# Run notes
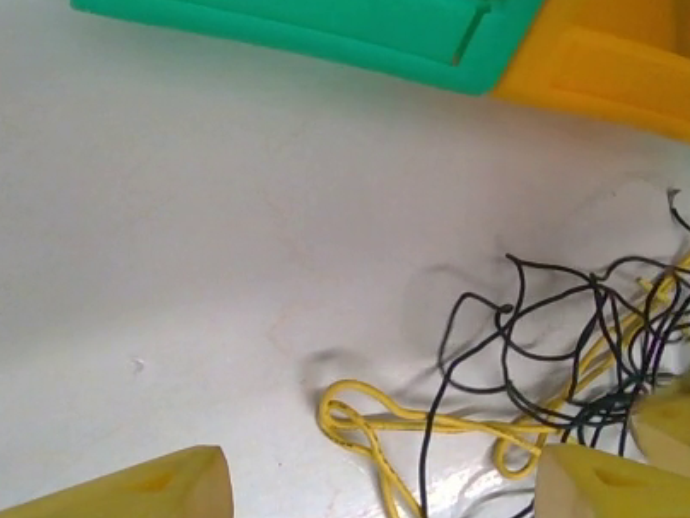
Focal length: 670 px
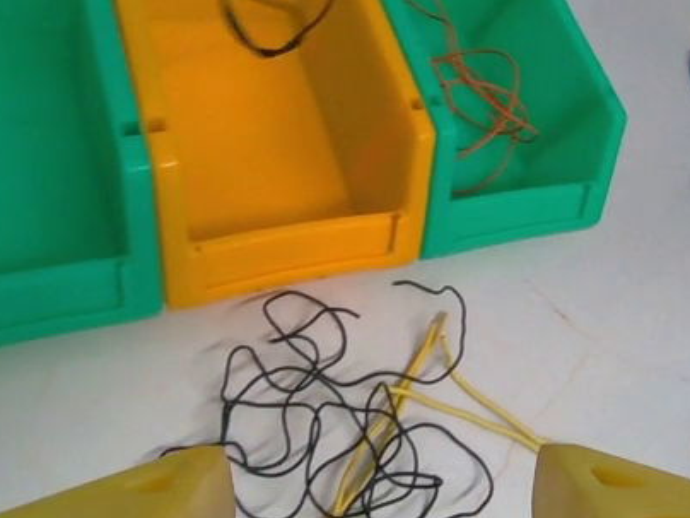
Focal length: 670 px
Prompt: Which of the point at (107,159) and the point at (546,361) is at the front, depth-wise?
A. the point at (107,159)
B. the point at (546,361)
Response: A

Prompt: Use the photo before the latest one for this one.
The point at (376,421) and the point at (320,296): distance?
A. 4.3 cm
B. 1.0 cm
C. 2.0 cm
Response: A

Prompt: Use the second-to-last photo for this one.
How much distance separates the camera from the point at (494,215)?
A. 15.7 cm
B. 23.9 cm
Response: B

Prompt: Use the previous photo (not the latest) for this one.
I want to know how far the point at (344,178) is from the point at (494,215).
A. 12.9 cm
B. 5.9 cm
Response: B

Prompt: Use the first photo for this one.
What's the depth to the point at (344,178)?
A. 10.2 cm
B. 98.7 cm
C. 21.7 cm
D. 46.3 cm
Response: C

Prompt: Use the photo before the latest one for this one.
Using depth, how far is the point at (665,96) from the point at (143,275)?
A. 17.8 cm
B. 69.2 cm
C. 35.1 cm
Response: A

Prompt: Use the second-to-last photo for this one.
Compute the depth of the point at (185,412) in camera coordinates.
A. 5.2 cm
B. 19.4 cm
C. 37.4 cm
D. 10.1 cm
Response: B

